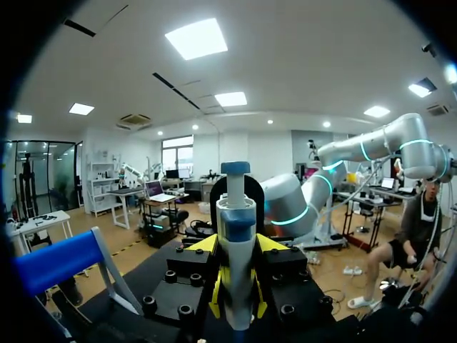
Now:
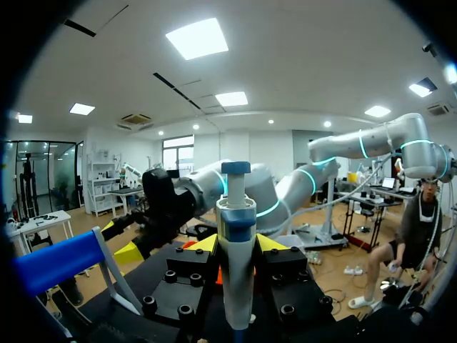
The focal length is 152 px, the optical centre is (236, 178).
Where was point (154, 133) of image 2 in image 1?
[153, 133]
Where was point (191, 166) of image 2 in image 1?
[190, 166]
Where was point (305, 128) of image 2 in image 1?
[304, 128]
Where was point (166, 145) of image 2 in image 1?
[165, 145]
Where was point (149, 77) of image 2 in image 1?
[148, 77]
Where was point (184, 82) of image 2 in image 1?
[183, 82]
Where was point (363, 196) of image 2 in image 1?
[362, 196]
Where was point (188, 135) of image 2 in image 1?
[188, 135]
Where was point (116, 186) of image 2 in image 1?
[115, 187]
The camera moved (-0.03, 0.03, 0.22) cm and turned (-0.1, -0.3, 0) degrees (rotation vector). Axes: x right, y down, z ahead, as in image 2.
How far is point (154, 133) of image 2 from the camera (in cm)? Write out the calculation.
Match in image 1: (153, 133)
Lens distortion: too large to triangulate
Depth: about 469.3 cm
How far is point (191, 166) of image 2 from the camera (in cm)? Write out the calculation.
Match in image 1: (190, 166)
Lens distortion: small
Without the rotation = (190, 166) rotated by (0.1, 0.3, 0) degrees = (191, 166)
Shift in x = 191 - 191 = 0 px, too small to triangulate
Depth: about 567.7 cm
